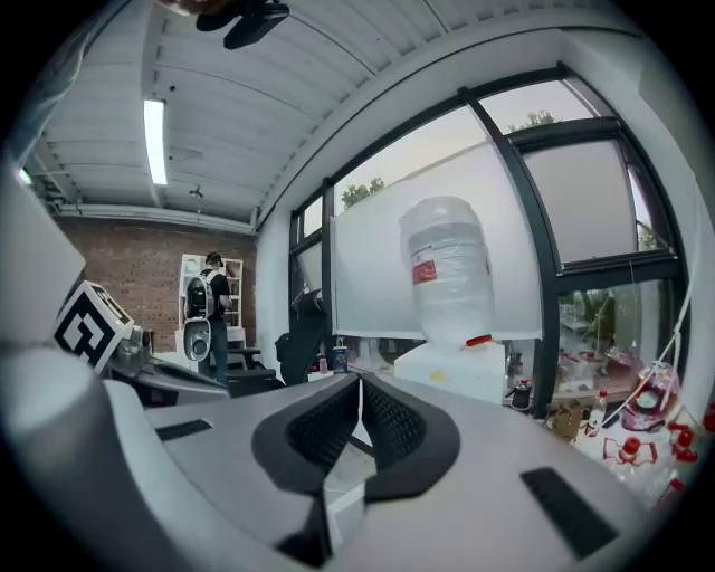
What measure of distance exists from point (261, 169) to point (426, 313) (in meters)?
2.690

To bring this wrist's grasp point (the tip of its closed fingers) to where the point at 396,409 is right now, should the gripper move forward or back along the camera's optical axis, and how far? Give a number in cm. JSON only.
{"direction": "back", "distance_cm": 3.4}

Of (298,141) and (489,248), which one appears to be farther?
(298,141)

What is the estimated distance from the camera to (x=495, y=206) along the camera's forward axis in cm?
77.0

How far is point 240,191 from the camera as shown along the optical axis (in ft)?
7.063

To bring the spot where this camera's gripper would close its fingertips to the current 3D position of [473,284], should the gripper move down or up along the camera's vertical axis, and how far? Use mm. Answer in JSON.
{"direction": "up", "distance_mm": 70}

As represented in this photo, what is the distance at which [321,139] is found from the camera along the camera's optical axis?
1.400 meters

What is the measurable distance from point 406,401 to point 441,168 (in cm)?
142.6

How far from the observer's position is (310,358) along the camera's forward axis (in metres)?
0.937

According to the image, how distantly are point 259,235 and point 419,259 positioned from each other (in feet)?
11.051

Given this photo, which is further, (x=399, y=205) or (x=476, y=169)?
(x=399, y=205)

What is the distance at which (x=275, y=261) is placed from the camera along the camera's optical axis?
229.1cm

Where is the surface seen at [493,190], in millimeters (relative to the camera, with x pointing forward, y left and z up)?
(766, -807, 602)

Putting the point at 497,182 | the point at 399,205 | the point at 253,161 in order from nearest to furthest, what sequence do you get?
the point at 497,182, the point at 399,205, the point at 253,161

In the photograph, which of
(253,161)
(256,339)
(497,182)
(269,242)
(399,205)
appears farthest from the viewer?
(256,339)

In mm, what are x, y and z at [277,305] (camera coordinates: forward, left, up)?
(2252, 1150, -212)

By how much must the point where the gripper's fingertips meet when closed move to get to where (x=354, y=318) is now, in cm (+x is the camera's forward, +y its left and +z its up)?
(145.3, 3.1, -21.3)

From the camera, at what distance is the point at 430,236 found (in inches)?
17.95

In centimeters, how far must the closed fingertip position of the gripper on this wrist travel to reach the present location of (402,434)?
5.2

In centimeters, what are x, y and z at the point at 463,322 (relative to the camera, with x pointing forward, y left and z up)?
(41.4, -28.4, -8.6)

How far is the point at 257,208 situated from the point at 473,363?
11.773 feet

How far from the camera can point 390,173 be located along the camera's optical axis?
132.1 centimetres

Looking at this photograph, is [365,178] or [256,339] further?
[256,339]

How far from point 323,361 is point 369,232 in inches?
50.79

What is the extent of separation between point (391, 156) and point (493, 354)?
1701 mm

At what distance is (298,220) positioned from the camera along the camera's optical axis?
2.472 meters

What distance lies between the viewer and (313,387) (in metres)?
0.085
